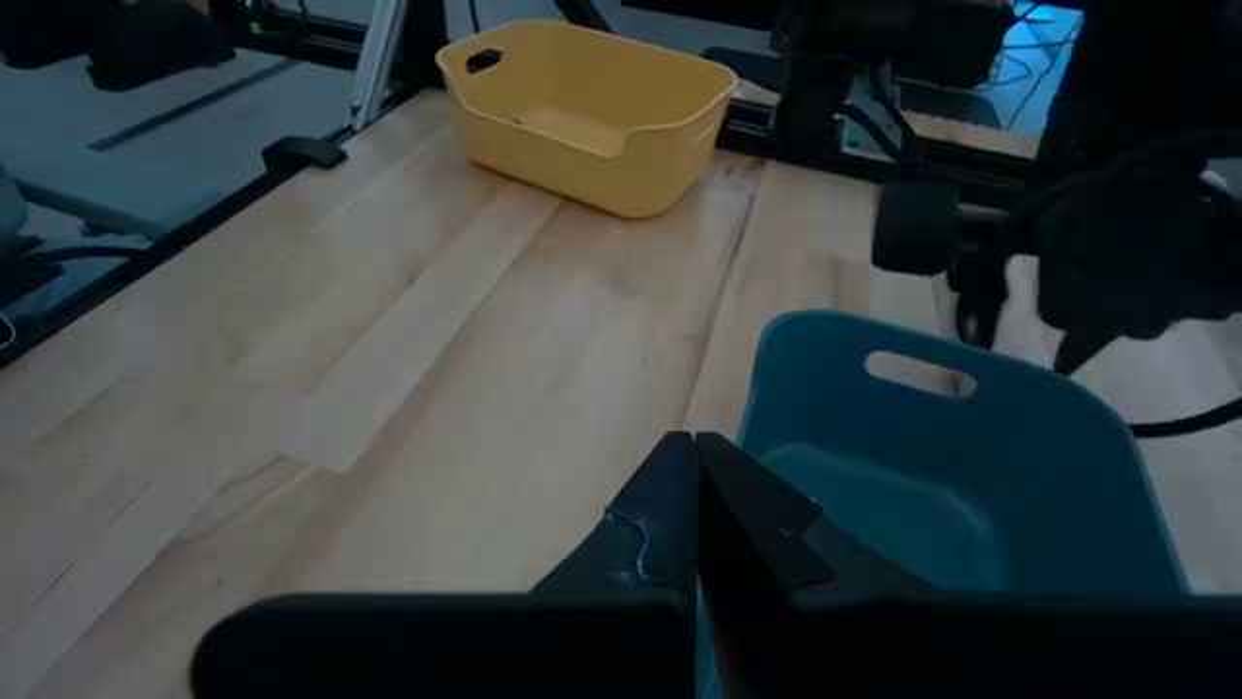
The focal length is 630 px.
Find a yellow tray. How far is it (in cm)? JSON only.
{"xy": [588, 107], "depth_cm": 54.4}
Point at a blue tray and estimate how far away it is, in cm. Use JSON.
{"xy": [990, 486], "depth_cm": 28.8}
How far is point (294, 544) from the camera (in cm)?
25.9
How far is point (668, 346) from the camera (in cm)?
36.7
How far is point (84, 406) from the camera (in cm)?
30.1
